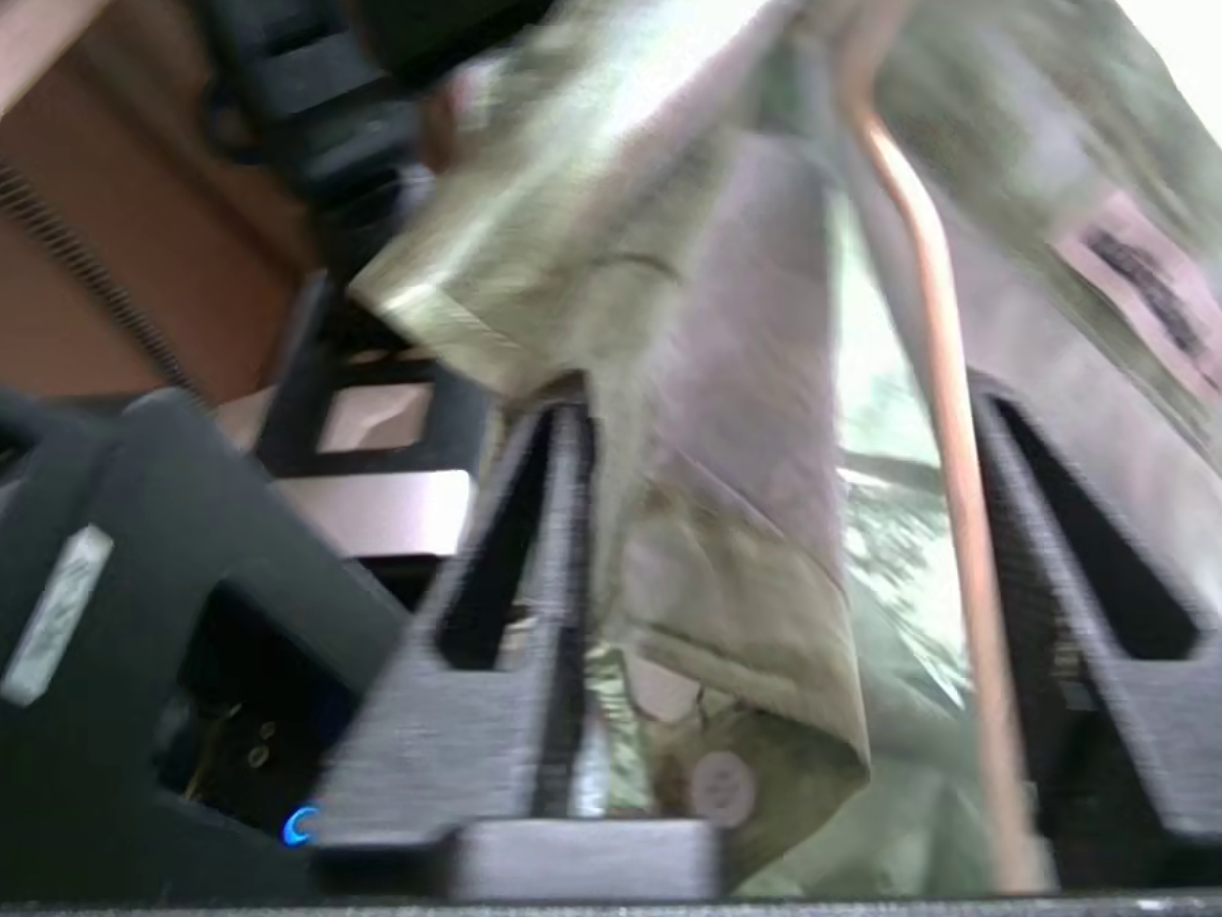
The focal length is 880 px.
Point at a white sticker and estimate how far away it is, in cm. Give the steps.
Pixel: (78, 568)
Edges: (15, 704), (97, 529)
Apparent size = sqrt((97 - 15)**2 + (704 - 529)**2) = 193 px
Actual size ~ 4.4 cm
Depth = focal length * actual size / apparent size = 880 * 4.4 / 193 = 20.1 cm
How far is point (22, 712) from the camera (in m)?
0.201
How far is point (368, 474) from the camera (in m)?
0.512
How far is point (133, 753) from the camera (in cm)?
23.3
